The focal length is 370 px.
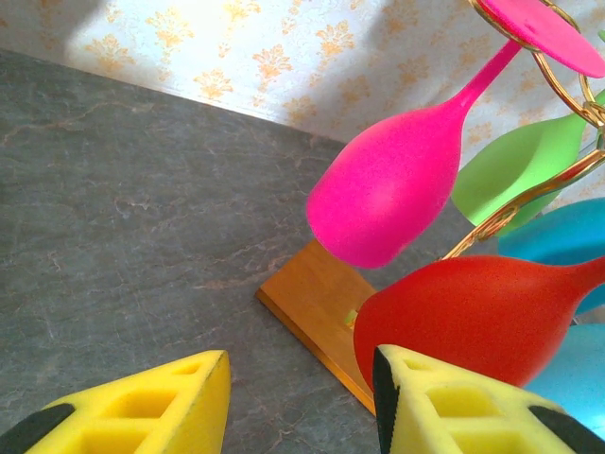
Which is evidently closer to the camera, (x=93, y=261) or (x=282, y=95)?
(x=93, y=261)

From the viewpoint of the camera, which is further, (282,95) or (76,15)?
(282,95)

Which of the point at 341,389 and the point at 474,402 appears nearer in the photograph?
the point at 474,402

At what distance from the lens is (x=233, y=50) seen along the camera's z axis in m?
0.520

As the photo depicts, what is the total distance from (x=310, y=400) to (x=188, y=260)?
197mm

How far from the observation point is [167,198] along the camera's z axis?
448mm

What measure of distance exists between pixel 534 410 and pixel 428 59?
612mm

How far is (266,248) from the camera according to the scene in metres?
0.467

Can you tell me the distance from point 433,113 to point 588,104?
98 mm

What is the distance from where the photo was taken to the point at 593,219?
22.5cm

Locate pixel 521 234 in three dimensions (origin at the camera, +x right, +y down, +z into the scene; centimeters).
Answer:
(15.3, 0.4, 25.2)

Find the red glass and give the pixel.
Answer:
[473, 317]

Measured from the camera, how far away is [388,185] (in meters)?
0.219

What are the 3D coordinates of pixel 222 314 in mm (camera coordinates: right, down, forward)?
(-79, 91, 392)

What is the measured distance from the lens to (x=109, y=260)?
37.5 centimetres

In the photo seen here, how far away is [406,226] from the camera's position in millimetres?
234

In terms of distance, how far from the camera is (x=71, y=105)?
468 mm

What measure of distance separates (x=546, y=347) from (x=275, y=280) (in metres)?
0.292
